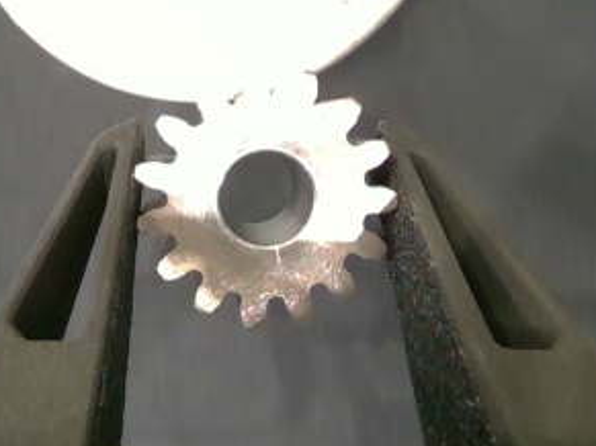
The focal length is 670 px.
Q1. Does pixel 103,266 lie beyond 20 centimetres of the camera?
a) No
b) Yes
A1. a

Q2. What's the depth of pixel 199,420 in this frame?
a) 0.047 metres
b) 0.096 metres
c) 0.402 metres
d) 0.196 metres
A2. d

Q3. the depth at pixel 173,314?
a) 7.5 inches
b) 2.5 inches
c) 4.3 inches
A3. a

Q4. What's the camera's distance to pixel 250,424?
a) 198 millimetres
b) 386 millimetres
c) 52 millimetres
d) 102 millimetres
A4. a

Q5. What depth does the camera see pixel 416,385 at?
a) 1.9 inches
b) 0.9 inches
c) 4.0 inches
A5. c

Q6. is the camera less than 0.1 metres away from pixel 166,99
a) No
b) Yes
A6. a

